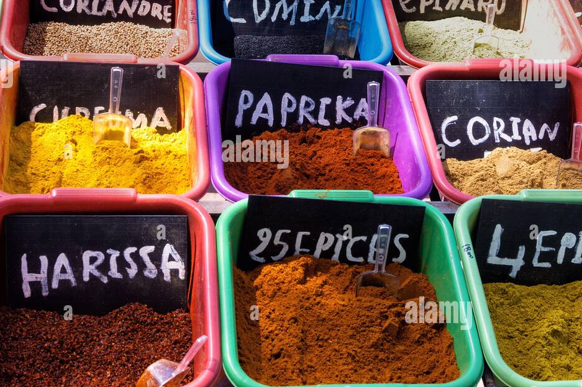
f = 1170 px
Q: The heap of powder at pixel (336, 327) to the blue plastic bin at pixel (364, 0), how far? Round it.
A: 73 cm
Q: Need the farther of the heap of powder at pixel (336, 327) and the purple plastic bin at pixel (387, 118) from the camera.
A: The purple plastic bin
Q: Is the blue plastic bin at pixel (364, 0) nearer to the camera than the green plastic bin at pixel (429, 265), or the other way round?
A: The green plastic bin
